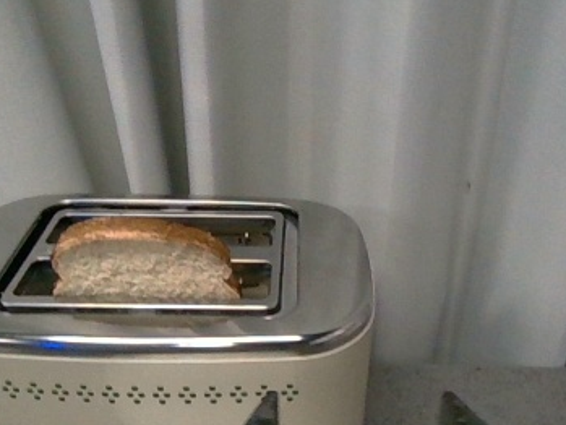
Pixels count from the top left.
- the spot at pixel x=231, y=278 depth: 13.7 in
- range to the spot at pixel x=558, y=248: 20.0 in
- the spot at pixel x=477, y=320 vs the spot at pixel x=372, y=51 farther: the spot at pixel x=477, y=320
